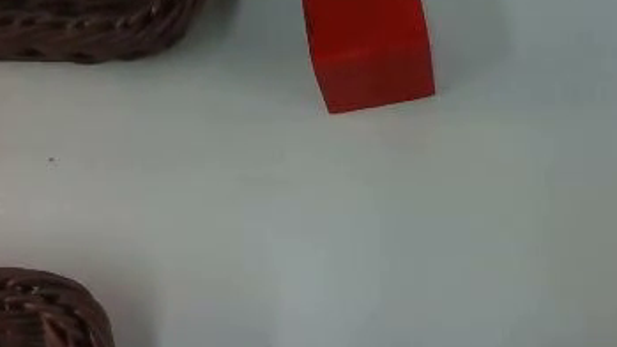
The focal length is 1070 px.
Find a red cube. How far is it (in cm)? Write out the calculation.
Location: (368, 34)
Edge pixels: (310, 41), (424, 20)
Span in pixels = √((424 - 310)² + (41 - 20)²) = 116 px
True span ≈ 4.8 cm
Distance from the camera = focal length × true span / span in pixels = 1070 × 4.8 / 116 = 44.3 cm
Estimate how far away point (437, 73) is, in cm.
48.7
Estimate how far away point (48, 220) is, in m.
0.48
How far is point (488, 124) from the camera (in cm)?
47.5
